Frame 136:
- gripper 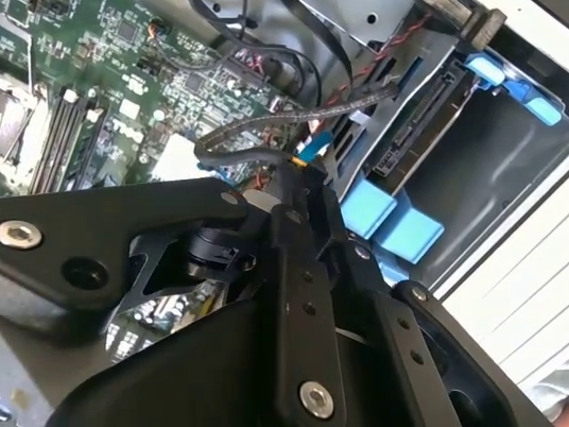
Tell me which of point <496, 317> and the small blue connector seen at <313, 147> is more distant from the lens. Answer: Point <496, 317>.
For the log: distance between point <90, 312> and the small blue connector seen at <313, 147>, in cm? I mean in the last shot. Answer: 19.4 cm.
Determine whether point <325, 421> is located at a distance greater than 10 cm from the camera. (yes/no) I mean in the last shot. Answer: No.
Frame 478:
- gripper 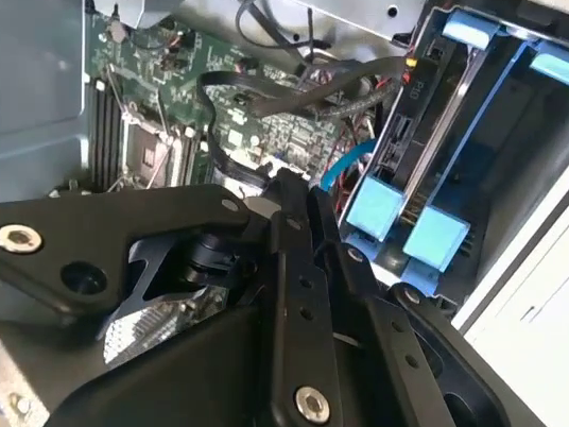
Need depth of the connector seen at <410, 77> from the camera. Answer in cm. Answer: 16.1 cm.
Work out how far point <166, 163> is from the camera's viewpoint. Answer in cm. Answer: 43.5 cm.
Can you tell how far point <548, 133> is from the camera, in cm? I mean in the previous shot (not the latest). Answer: 19.9 cm.
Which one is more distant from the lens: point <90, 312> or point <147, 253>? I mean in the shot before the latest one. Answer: Point <147, 253>.
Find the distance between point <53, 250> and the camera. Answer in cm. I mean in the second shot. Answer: 7.2 cm.
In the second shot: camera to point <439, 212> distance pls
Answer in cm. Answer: 18.1 cm.
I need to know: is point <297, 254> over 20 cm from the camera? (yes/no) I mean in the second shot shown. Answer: No.
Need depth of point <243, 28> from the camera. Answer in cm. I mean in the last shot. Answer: 34.8 cm.
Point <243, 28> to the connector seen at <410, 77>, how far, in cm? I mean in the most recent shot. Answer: 22.9 cm.
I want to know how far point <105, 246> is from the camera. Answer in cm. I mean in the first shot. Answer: 7.7 cm.
